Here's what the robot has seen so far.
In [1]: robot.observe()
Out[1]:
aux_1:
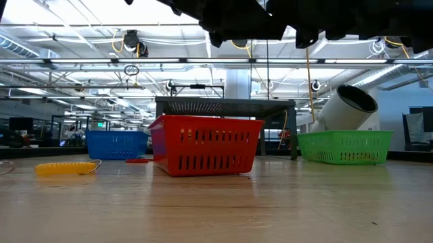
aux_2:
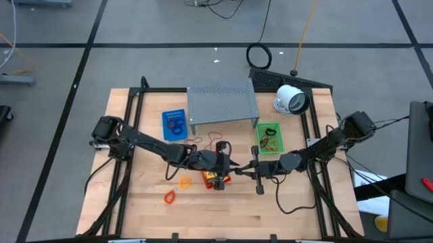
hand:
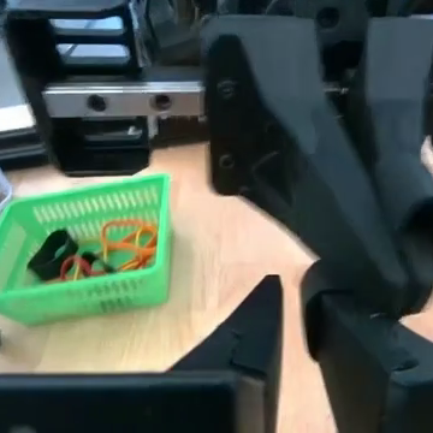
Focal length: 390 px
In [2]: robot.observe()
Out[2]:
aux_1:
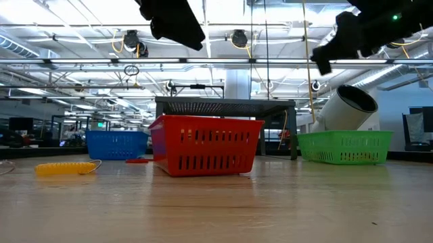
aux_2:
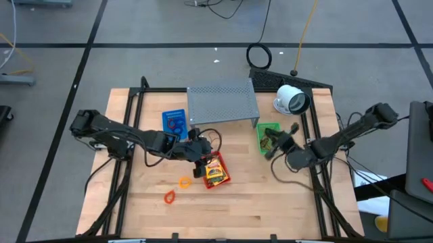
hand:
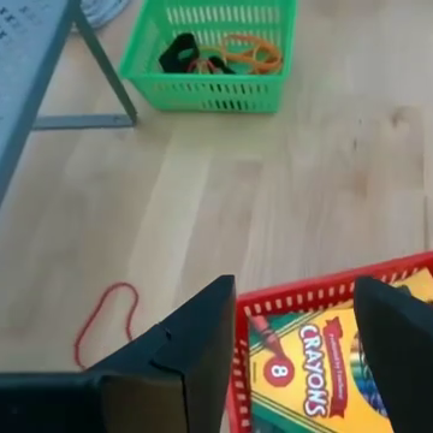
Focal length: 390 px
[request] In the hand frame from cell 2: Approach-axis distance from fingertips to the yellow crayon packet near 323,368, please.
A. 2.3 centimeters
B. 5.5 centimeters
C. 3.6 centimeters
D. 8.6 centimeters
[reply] D
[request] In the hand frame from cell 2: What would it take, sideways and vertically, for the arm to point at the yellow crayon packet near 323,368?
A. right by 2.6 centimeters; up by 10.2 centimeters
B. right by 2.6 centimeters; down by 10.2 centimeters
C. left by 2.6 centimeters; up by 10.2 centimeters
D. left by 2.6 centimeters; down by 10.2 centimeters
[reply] B
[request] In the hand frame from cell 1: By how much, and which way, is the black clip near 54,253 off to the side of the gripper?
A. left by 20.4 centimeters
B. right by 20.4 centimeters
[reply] A
